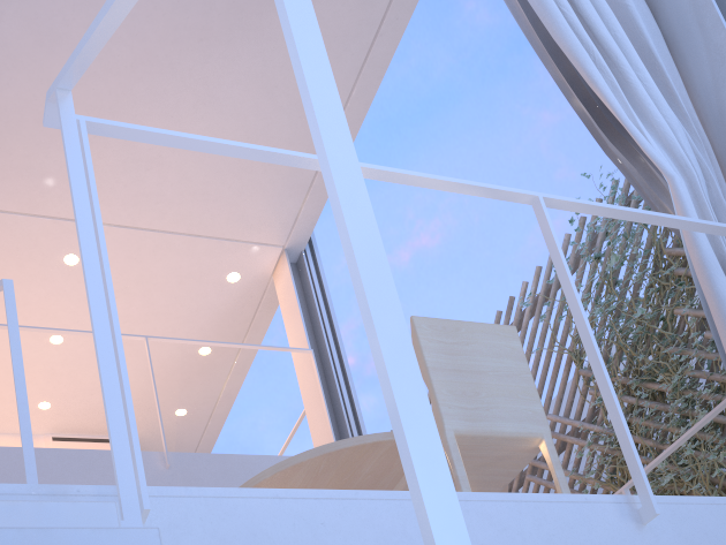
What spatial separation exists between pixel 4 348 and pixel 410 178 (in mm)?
3204

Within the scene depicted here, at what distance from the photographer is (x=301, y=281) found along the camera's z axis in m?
4.23

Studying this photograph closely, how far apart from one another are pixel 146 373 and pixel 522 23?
95.0 inches

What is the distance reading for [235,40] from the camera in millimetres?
3522

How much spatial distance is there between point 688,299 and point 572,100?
2.12 meters

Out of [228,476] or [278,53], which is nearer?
[228,476]

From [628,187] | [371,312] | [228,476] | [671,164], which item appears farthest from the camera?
[628,187]

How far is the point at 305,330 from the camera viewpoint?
156 inches

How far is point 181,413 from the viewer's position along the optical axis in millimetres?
4831

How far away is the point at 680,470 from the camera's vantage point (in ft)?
13.7

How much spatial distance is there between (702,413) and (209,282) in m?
2.10

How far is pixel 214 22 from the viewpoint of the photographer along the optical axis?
11.4ft

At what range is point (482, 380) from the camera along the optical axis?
151 centimetres

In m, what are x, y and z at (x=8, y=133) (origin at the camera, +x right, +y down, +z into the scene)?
(-1.18, -0.44, 3.52)

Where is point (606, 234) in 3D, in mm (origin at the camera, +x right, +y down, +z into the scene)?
(1169, -145, 5116)

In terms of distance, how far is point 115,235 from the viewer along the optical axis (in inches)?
155

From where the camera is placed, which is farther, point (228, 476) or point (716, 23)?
point (228, 476)

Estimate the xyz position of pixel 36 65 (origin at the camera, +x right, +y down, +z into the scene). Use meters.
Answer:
(-1.03, -0.61, 3.39)

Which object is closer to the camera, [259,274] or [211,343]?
[211,343]

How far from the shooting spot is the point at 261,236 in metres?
4.14

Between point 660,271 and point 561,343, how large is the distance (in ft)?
2.23

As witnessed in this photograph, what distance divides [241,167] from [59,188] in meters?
0.66

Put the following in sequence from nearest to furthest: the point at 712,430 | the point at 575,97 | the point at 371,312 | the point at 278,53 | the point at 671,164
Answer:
the point at 371,312 < the point at 671,164 < the point at 575,97 < the point at 278,53 < the point at 712,430
